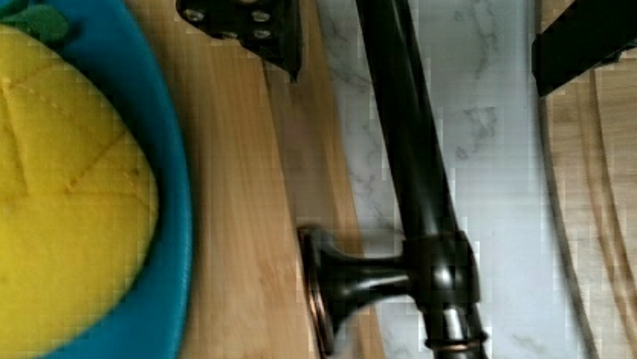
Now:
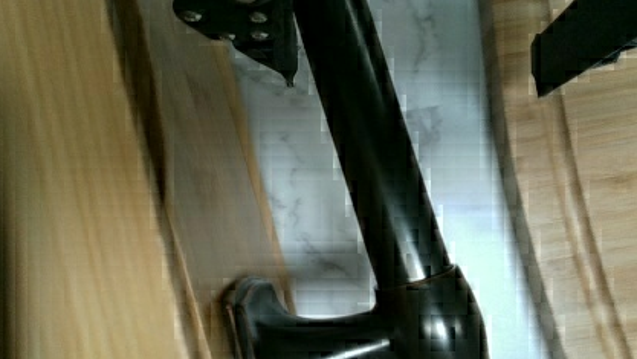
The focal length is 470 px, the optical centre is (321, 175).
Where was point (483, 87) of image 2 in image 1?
[534, 93]
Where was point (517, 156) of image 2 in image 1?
[554, 152]
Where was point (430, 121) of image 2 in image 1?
[486, 120]
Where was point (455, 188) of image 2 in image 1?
[504, 176]
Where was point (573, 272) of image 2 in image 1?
[598, 250]
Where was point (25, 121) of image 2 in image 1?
[212, 114]
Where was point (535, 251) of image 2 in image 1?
[566, 230]
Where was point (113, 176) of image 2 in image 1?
[259, 148]
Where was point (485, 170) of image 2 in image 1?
[530, 162]
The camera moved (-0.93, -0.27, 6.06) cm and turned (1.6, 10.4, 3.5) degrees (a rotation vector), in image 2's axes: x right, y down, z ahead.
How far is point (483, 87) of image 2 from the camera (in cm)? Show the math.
Match in image 1: (534, 93)
Lens distortion: small
With the camera's turn undone = (534, 93) rotated by (-1.6, -10.4, -3.5) degrees = (433, 102)
Disparity in x = 433 - 483 = -50 px
Pixels from centre = 433 - 321 = 112 px
Depth = (focal length * move right - pixels from centre * move ahead) / disparity = (470 * (-0.93) - 112 * 6.06) / (-50) = (-437.1 - 678.72) / (-50) = -1115.82 / (-50) = 22.3 cm
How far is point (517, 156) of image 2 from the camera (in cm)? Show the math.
Match in image 1: (554, 152)
Lens distortion: small
With the camera's turn undone = (554, 152) rotated by (-1.6, -10.4, -3.5) degrees = (454, 156)
Disparity in x = 454 - 517 = -63 px
Pixels from centre = 454 - 321 = 133 px
Depth = (focal length * move right - pixels from centre * move ahead) / disparity = (470 * (-0.93) - 133 * 6.06) / (-63) = (-437.1 - 805.98) / (-63) = -1243.08 / (-63) = 19.7 cm
